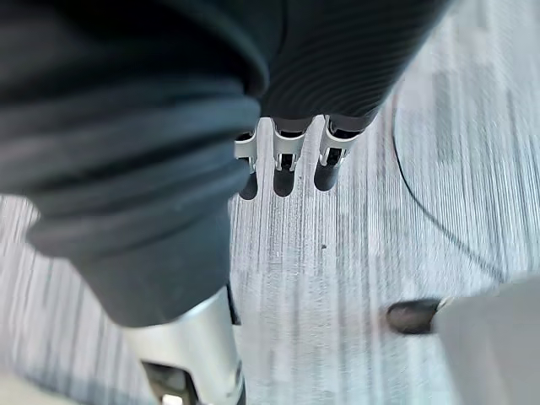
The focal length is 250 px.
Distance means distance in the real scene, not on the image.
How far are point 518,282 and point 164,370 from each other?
229mm

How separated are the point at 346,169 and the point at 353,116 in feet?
1.671

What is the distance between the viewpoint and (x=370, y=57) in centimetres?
6.7

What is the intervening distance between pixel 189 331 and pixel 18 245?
1.344 meters

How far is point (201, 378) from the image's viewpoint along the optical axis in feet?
0.229

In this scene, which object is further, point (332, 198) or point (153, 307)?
point (332, 198)

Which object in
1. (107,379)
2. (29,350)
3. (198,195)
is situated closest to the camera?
(198,195)

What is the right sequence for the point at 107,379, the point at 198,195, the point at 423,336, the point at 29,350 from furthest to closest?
the point at 29,350
the point at 107,379
the point at 423,336
the point at 198,195

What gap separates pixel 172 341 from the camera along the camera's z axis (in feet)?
0.210

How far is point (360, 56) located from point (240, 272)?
57.9 centimetres

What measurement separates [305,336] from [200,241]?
0.553 meters

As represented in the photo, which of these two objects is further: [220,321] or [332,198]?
[332,198]

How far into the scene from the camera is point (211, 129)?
2.05 inches

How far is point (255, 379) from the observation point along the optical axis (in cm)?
55.3

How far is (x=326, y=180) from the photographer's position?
0.182 meters

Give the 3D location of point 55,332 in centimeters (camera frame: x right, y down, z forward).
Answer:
(-68.0, 39.5, 82.8)

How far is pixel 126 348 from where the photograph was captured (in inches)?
27.24

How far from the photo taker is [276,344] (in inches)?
21.76

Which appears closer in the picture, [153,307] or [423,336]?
[153,307]

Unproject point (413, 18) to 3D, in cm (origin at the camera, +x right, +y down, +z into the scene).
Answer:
(3.3, -4.3, 5.6)

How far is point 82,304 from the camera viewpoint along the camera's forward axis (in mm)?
795

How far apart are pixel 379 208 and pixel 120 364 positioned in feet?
2.539

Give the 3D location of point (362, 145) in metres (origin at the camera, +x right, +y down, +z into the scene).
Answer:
(0.223, -0.150, 0.578)
